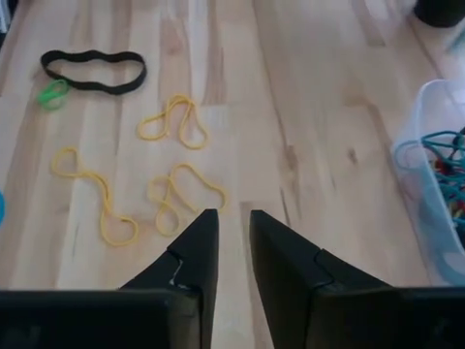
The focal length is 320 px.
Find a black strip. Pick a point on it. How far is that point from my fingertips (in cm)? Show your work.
Where the fingertips would meet: pixel (240, 226), depth ≈ 10.9 cm
Black strip: pixel (81, 57), depth ≈ 43.2 cm
Ahead = object depth - fingertip depth = 43.2 - 10.9 = 32.3 cm
Right of the fingertips ≈ -18.7 cm
Down from the fingertips ≈ -17.7 cm
Distance = √(ahead² + right² + down²) = √(32.3² + (-18.7)² + (-17.7)²) = 41.3 cm
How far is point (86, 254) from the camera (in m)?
0.303
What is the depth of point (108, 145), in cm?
36.2
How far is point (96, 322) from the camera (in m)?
0.034
